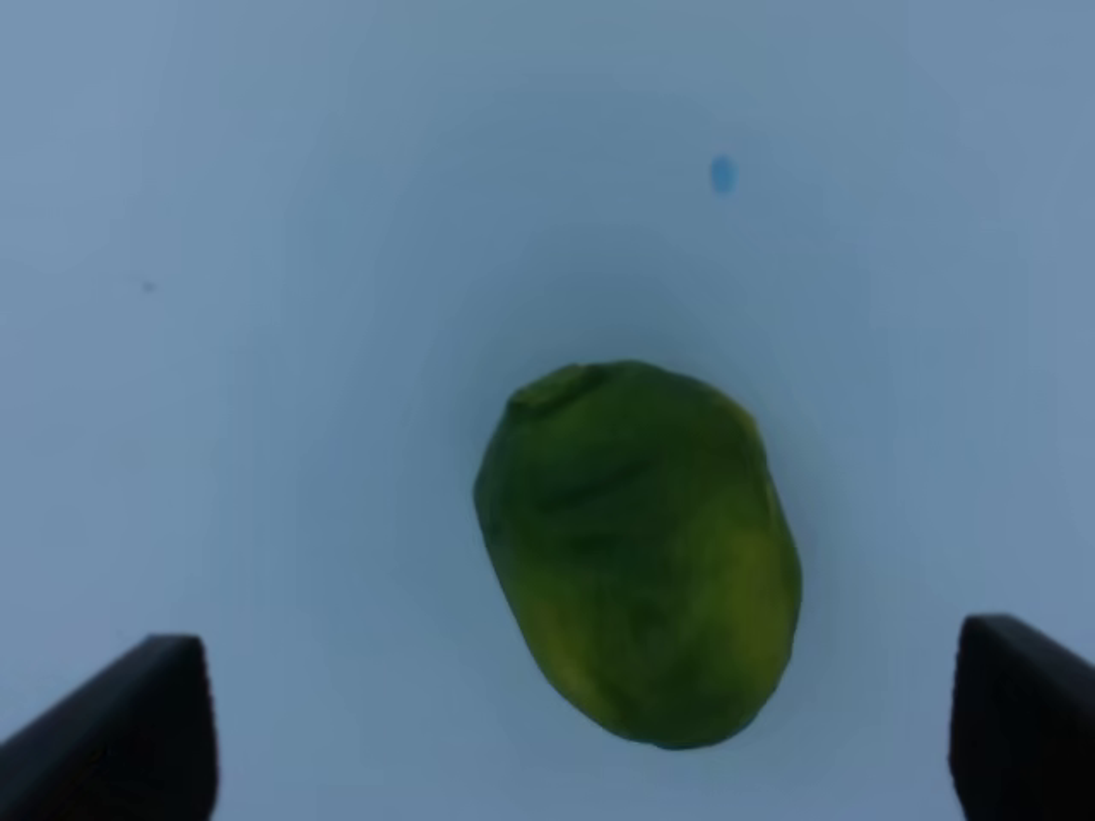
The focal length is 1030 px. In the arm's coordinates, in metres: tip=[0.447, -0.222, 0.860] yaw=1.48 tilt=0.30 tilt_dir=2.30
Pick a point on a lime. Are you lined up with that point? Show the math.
Lime: at (637, 555)
Where the gripper would land: (446, 448)
Error right in the picture ≈ 0.029 m
Error up in the picture ≈ -0.009 m
Picture right, in the arm's axes = (cos(yaw), sin(yaw)) = (cos(1.48), sin(1.48)) = (0.091, 0.996)
Picture up, in the arm's axes = (-sin(yaw), cos(yaw)) = (-0.996, 0.091)
Move = error right * picture right + error up * picture up = 0.029 * (0.091, 0.996) + (-0.009) * (-0.996, 0.091) = (0.012, 0.028) m
Target = tip + move = (0.447, -0.222) + (0.012, 0.028) = (0.459, -0.194) m
Length of the move = sqrt(0.012^2 + 0.028^2) = 0.030 m
Lined up (within 0.02 m)? 0.030 >= 0.02, so no
